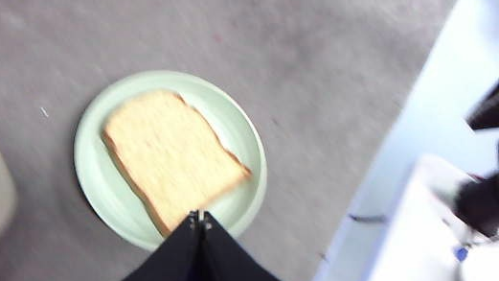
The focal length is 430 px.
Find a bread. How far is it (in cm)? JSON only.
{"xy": [170, 154], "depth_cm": 46.5}
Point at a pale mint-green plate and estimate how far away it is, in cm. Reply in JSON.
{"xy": [110, 195], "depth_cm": 44.0}
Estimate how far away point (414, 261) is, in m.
0.483
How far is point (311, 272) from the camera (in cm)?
45.9
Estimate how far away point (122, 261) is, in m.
0.421
